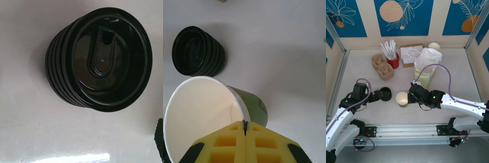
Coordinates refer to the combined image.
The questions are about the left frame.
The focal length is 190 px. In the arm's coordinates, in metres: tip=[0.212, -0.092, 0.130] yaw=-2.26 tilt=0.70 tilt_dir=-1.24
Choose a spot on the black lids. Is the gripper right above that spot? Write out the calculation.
Black lids: pixel (99, 59)
Going straight down, the gripper lands at: (24, 104)
Offset right in the picture ≈ 0.062 m
Offset up in the picture ≈ 0.044 m
Picture right, in the arm's axes = (cos(yaw), sin(yaw)) = (cos(-2.26), sin(-2.26)) = (-0.636, -0.772)
Picture up, in the arm's axes = (-sin(yaw), cos(yaw)) = (0.772, -0.636)
Move = offset right × picture right + offset up × picture up = 0.062 × (-0.636, -0.772) + 0.044 × (0.772, -0.636) = (-0.005, -0.076) m
New position = tip + move = (0.212, -0.092) + (-0.005, -0.076) = (0.207, -0.168) m
Distance to move = √((-0.005)² + (-0.076)²) = 0.076 m
Lined up (within 0.02 m)? 0.076 ≥ 0.02, so no
